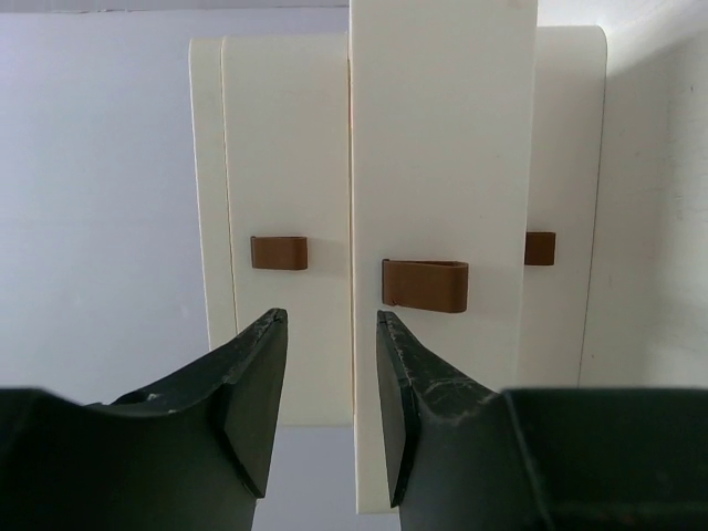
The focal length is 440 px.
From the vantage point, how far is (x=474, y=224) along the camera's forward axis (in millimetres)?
184

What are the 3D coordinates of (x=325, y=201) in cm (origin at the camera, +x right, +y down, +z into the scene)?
(-1.2, -4.3, 27.2)

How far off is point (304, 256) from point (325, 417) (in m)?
0.12

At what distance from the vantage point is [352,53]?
0.582 feet

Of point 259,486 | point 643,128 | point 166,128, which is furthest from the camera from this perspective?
point 166,128

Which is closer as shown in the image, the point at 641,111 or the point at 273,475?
the point at 641,111

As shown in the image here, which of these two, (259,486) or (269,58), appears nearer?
(259,486)

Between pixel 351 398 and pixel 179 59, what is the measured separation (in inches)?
21.83

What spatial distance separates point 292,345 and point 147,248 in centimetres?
42.9

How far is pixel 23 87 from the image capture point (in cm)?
62.0

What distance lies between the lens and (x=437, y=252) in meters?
0.19

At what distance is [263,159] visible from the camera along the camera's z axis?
0.27 m

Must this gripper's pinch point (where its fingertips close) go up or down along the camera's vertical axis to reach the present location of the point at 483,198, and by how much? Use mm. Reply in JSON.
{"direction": "up", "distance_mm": 47}

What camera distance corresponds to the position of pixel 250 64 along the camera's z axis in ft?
0.86

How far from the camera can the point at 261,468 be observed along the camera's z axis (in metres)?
0.11

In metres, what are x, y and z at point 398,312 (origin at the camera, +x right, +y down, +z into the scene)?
(0.024, 0.019, 0.195)

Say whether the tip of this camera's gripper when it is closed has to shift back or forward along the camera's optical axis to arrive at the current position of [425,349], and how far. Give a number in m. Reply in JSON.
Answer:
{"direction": "back", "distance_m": 0.044}

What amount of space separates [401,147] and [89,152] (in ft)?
1.99

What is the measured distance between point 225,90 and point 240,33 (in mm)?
418

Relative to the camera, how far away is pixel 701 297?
0.18 meters

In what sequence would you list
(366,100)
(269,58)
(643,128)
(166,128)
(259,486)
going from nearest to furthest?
1. (259,486)
2. (366,100)
3. (643,128)
4. (269,58)
5. (166,128)

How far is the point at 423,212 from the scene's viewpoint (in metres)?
0.18

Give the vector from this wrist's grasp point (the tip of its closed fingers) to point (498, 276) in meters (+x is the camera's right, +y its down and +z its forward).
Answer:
(0.071, -0.014, 0.038)

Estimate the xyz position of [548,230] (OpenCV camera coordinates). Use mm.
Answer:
(125, -24, 268)

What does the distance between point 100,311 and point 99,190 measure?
0.580 feet

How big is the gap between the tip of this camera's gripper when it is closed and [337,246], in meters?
0.13

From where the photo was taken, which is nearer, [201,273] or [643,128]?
[643,128]
